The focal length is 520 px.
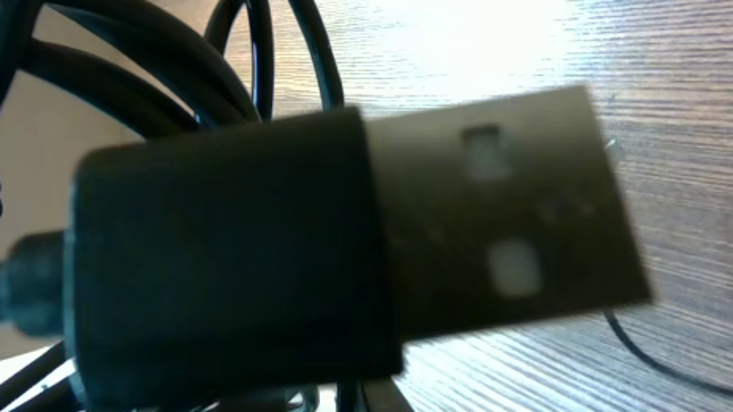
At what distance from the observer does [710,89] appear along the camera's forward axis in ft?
0.714

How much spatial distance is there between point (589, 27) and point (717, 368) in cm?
15.9

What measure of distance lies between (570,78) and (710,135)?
64 mm

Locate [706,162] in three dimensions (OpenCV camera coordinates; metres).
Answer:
(0.139, -0.018, 0.224)

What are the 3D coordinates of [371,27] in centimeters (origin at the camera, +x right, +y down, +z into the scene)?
(0.3, -12.2, 34.8)

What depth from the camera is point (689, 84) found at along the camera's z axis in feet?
0.729

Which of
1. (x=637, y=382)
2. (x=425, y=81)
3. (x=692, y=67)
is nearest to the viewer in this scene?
(x=692, y=67)

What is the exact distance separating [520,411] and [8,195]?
72.1 centimetres

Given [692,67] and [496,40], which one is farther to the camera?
[496,40]

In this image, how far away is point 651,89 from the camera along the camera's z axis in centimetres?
23.2

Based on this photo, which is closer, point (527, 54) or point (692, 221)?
point (692, 221)

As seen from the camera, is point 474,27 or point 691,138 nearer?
point 691,138

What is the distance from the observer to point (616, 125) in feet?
0.808

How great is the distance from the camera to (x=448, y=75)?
308mm

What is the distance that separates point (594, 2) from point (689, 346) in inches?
6.27

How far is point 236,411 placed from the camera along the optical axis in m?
0.067

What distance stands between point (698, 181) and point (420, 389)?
8.87 inches

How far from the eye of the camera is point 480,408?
0.335m

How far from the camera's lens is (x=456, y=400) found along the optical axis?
1.144 ft

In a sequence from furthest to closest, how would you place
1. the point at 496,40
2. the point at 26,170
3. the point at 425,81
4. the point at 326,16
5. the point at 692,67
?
the point at 26,170
the point at 326,16
the point at 425,81
the point at 496,40
the point at 692,67

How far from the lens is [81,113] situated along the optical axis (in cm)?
72.7

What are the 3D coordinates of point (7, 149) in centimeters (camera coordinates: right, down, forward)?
(-50.8, -7.9, 67.2)

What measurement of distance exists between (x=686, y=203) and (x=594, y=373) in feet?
0.324
